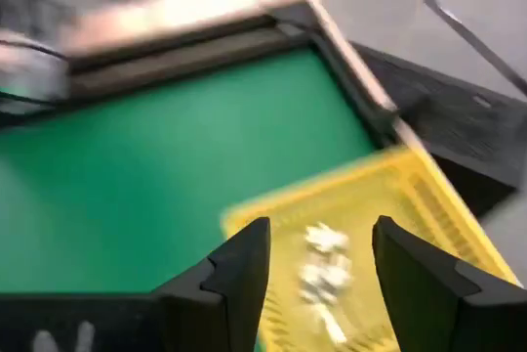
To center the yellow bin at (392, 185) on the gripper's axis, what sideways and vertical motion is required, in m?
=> In the end effector's frame, pointing the fingers straight at the yellow bin at (392, 185) calls for a shift of 0.072 metres right and 0.041 metres down.
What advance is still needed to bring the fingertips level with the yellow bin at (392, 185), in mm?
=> Around 144 millimetres forward.
